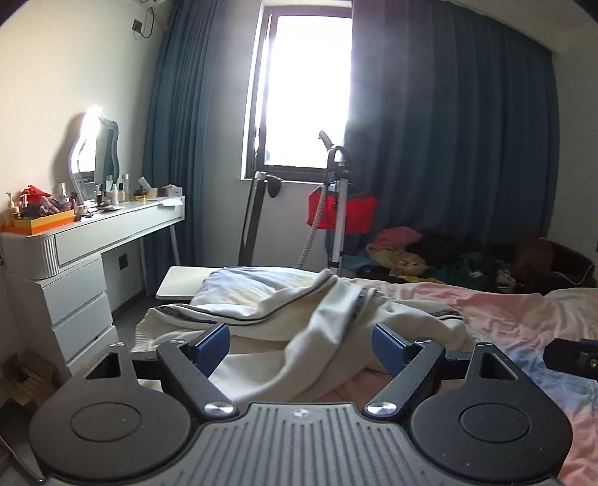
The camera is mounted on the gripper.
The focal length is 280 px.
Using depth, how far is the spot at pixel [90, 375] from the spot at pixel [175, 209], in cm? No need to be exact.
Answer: 176 centimeters
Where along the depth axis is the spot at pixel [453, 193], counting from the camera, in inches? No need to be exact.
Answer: 65 inches
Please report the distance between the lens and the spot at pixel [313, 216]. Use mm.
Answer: 1498 millimeters
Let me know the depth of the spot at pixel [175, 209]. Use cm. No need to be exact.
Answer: 162 centimeters
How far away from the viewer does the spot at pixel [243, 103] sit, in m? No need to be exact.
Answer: 1.69 meters
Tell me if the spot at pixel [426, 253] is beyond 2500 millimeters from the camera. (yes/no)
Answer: no
